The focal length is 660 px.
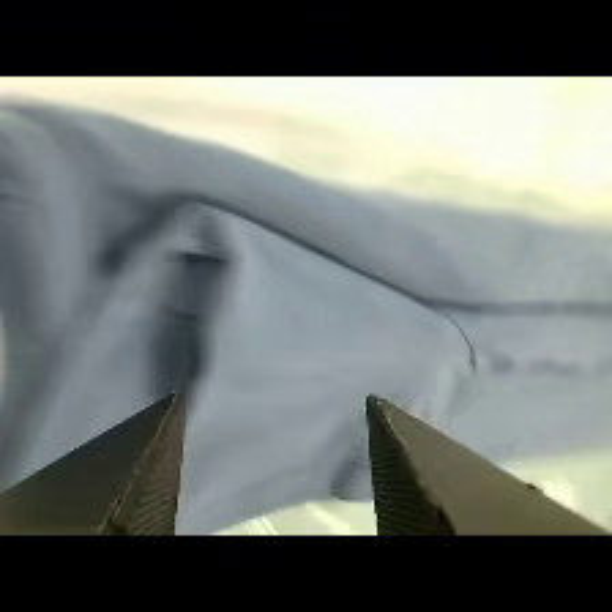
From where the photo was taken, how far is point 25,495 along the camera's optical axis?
7.5 centimetres

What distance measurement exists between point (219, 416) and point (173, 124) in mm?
142

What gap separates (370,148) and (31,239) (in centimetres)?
15.1

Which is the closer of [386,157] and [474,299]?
[386,157]

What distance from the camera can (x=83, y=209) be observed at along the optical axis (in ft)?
0.775

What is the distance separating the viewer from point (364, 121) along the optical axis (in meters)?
0.288

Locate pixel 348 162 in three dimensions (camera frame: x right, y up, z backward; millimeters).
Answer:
(28, 69, -293)

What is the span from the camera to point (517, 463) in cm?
49.0

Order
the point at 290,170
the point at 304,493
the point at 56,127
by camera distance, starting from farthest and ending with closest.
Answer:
the point at 304,493 > the point at 290,170 > the point at 56,127

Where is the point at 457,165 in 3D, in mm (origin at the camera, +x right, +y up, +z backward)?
(87, 76, -330)

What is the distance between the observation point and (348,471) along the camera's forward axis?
0.388m

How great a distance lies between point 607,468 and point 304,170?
452 millimetres

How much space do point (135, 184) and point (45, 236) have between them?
0.037 metres

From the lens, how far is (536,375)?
1.489ft

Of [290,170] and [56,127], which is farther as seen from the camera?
[290,170]

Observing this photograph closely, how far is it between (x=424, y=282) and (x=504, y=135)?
8.6cm

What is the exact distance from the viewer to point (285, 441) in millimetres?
350

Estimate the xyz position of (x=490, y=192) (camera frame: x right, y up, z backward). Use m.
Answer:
(0.110, 0.067, -0.352)

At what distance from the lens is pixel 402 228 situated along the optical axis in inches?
12.90

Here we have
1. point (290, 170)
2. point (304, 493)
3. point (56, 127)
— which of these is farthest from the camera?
point (304, 493)

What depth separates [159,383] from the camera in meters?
0.288

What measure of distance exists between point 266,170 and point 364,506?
233 millimetres

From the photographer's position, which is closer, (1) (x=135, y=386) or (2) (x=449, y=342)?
(1) (x=135, y=386)
